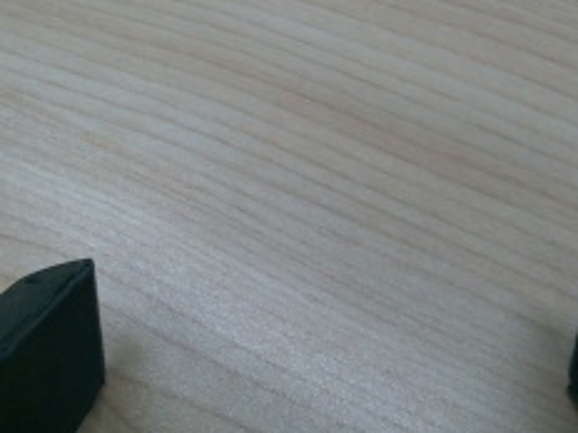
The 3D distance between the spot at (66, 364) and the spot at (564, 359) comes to 0.087 m.
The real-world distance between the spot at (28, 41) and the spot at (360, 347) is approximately 0.115 m.
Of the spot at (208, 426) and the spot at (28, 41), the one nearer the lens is the spot at (208, 426).
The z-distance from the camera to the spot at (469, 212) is 0.115 m.
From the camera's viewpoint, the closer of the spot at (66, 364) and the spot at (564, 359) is the spot at (66, 364).
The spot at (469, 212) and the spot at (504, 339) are 0.028 m apart.
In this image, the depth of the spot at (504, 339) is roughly 0.102 m.
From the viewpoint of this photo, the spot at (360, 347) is 0.101 m away.
